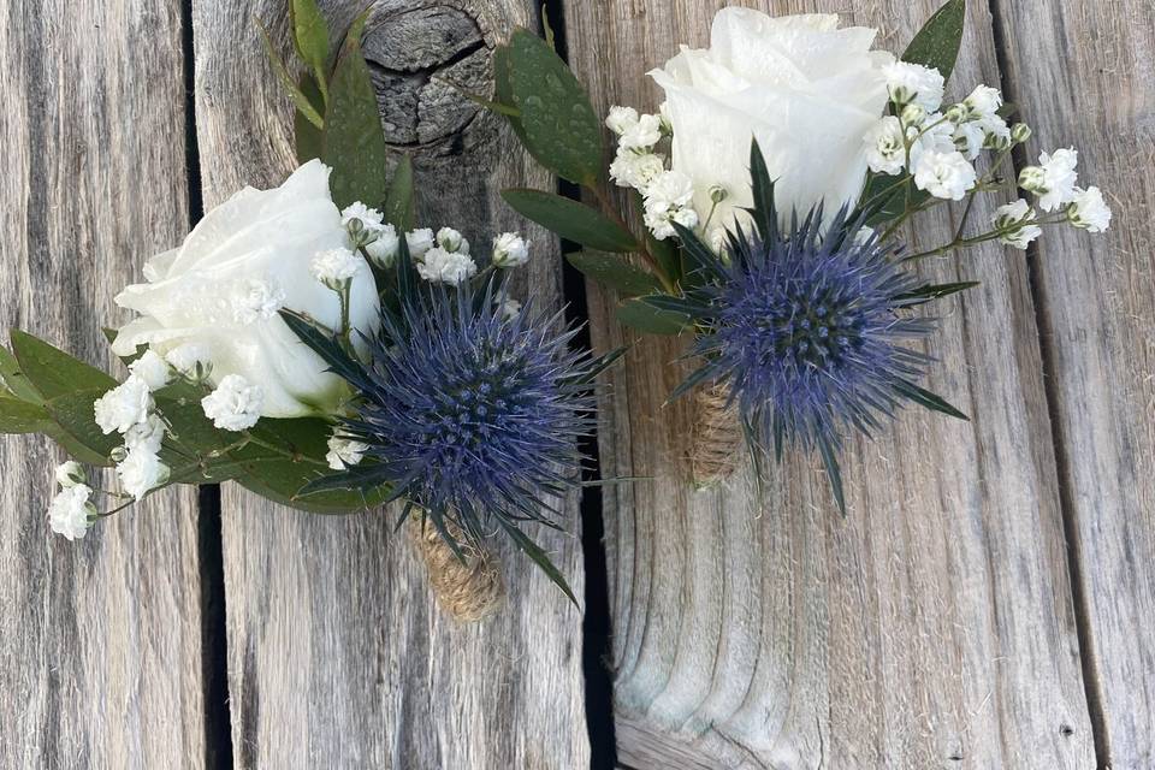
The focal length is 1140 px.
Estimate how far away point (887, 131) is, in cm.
21.3
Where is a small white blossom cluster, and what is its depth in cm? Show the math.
Pixel: (964, 143)
Edge pixels: (892, 102), (1106, 227)
Span in the image = √((1106 - 892)² + (227 - 102)²) = 248 px
Real span ≈ 4.9 cm
Depth = focal length × real span / span in the image = 1140 × 4.9 / 248 = 22.5 cm
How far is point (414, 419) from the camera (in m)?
0.214
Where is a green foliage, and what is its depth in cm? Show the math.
Pixel: (355, 131)
Edge pixels: (355, 23), (357, 199)
Span in the image = √((357 - 355)² + (199 - 23)²) = 176 px
Real span ≈ 3.6 cm
Depth = focal length × real span / span in the image = 1140 × 3.6 / 176 = 23.3 cm
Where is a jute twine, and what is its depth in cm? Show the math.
Pixel: (458, 576)
Edge pixels: (414, 516), (491, 614)
Span in the image = √((491 - 414)² + (614 - 516)²) = 125 px
Real span ≈ 2.8 cm
Depth = focal length × real span / span in the image = 1140 × 2.8 / 125 = 25.5 cm
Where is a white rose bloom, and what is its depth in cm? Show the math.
Pixel: (265, 261)
Edge pixels: (118, 353), (339, 225)
Span in the image = √((339 - 118)² + (353 - 225)²) = 255 px
Real span ≈ 4.7 cm
Depth = focal length × real span / span in the image = 1140 × 4.7 / 255 = 21.0 cm
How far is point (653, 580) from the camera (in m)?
0.281
